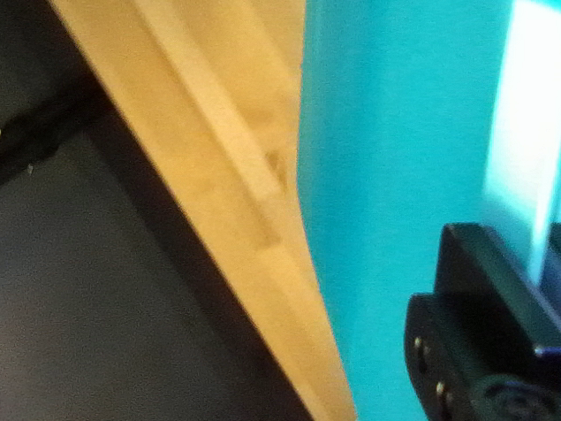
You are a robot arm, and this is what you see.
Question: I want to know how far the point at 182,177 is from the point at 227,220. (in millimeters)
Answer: approx 50 mm

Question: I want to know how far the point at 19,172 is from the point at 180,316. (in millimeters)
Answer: approx 208 mm

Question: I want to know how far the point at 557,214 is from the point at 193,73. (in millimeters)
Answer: approx 555 mm

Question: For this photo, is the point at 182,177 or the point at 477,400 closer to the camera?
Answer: Going with the point at 477,400.

